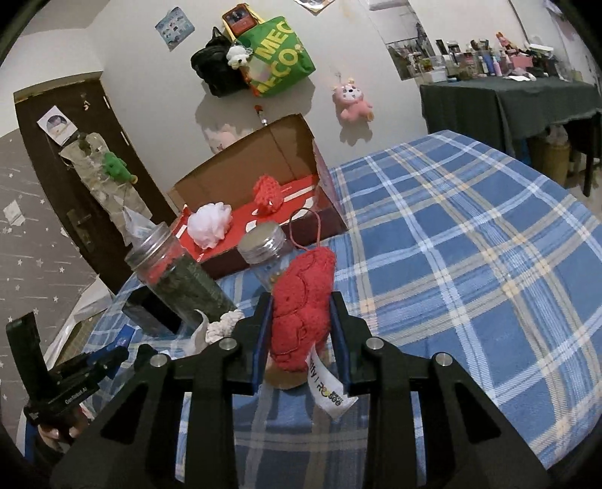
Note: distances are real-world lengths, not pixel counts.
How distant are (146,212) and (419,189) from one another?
155.9 cm

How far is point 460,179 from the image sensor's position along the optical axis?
0.774 feet

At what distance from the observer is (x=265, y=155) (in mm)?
475

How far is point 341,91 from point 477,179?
3.471ft

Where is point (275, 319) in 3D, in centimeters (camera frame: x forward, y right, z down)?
(11.5, -1.2, 4.1)

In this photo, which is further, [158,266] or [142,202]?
[142,202]

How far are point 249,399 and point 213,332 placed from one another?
0.229 ft

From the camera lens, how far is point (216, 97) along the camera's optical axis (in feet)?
3.667

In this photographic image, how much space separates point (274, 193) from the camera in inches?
16.85

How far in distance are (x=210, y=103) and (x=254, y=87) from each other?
373 millimetres

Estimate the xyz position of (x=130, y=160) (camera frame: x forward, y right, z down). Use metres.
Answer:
(1.249, -1.187, -0.558)

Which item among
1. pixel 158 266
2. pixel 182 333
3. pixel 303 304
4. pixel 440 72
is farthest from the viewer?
pixel 440 72

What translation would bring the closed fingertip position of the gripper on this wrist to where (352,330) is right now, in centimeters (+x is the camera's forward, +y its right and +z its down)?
(-4.5, 2.0, -0.1)

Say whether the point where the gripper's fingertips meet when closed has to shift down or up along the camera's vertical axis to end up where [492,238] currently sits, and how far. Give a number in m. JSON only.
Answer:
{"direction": "up", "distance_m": 0.038}

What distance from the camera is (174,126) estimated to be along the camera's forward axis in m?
1.220

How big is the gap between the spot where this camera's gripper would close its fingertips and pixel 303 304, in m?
0.015

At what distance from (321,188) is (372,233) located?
0.244 feet

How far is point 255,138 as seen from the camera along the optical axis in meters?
0.455

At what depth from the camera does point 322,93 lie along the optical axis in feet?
3.569

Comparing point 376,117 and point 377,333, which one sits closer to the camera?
point 377,333

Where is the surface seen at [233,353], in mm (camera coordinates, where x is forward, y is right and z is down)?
(69, -22, 38)

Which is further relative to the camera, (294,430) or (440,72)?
(440,72)

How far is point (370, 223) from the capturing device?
0.862 feet

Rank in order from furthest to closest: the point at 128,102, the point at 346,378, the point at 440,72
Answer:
the point at 128,102
the point at 440,72
the point at 346,378

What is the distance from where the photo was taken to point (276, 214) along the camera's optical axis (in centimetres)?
40.6

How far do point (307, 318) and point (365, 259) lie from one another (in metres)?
0.128

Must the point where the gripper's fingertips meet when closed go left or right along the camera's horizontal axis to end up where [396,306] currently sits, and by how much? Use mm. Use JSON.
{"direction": "right", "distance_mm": 74}
